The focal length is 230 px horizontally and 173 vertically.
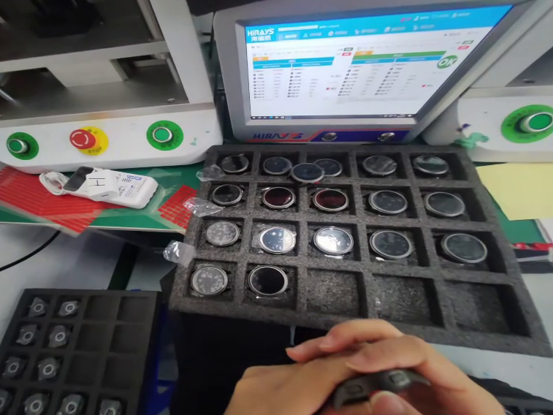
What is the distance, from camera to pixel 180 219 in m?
0.334

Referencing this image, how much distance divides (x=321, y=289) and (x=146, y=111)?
406 mm

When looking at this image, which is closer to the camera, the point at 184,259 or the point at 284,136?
the point at 184,259

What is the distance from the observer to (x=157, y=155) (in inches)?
13.70

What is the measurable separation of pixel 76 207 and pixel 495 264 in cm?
57.5

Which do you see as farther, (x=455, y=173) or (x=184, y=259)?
(x=455, y=173)

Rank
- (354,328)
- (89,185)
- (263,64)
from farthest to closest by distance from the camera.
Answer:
(89,185) → (263,64) → (354,328)

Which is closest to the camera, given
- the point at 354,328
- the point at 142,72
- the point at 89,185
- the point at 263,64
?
the point at 354,328

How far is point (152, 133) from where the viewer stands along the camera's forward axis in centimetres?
33.2

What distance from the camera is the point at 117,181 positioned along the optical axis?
1.071ft

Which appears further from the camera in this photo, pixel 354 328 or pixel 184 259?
pixel 184 259

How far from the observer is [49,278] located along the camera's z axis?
51.5cm

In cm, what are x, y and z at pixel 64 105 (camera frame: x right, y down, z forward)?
(-37.0, -23.8, 34.9)

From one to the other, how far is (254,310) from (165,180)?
0.956 feet

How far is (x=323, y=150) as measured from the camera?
0.368m

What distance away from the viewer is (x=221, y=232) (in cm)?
29.3

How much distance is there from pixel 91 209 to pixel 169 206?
0.140m

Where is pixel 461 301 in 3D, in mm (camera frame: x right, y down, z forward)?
(191, 133, 290)

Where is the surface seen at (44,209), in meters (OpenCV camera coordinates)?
(-0.394, 0.004, 0.330)

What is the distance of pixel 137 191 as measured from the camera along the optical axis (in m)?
0.323

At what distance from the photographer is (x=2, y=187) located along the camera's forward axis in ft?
1.132

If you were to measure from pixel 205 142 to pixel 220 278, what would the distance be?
265 mm

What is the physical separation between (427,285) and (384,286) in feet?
0.135
